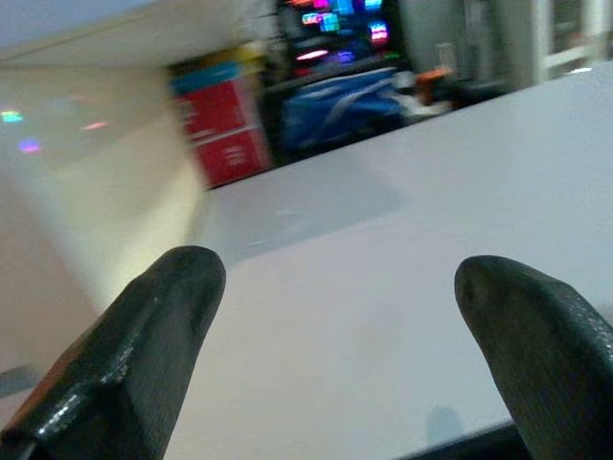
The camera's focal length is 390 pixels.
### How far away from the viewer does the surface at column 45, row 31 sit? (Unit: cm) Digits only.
27.3

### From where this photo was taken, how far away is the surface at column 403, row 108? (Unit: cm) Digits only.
89.6

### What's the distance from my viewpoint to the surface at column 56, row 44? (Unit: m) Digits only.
0.289

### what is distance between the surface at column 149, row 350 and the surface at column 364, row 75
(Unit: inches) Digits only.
37.3

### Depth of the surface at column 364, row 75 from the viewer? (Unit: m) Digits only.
0.917

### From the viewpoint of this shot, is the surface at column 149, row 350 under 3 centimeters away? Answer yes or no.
no

